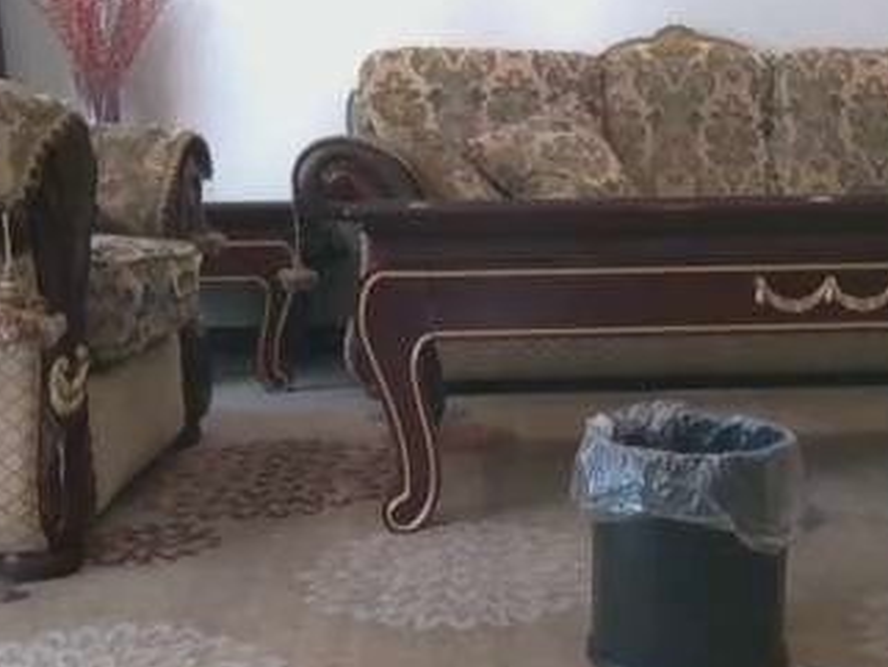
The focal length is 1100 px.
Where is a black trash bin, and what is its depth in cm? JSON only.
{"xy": [687, 494], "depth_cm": 110.9}
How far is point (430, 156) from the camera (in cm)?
294.9
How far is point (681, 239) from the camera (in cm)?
168.6
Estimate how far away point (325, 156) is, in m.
2.744
